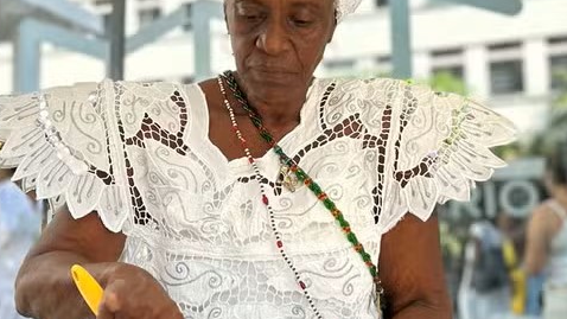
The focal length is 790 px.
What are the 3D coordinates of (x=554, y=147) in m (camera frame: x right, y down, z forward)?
(2.18, -0.10, 6.36)

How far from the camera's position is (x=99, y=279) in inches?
32.8

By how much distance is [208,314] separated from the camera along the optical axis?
1.14 metres

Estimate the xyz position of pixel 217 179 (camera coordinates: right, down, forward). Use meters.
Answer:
(-0.10, 0.03, 1.17)

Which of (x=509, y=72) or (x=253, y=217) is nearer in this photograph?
(x=253, y=217)

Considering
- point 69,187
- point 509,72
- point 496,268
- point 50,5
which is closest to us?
point 69,187

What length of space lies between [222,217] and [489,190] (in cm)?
446

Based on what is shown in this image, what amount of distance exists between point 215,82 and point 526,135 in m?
5.82

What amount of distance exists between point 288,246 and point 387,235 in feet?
0.58

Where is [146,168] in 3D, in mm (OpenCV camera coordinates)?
(-202, 14, 1173)

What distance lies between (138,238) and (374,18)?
4.07 m

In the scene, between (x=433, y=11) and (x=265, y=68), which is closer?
(x=265, y=68)

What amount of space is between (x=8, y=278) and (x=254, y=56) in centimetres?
319

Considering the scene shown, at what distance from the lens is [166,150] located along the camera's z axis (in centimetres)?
118

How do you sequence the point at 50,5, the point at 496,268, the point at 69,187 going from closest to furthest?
the point at 69,187, the point at 50,5, the point at 496,268

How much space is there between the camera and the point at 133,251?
1181mm

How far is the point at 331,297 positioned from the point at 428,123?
32 cm

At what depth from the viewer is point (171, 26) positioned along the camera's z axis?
365cm

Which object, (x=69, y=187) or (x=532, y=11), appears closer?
(x=69, y=187)

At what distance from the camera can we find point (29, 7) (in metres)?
4.39

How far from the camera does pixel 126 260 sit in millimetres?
1195

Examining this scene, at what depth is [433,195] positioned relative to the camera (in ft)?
4.00

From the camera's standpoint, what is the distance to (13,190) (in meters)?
4.04
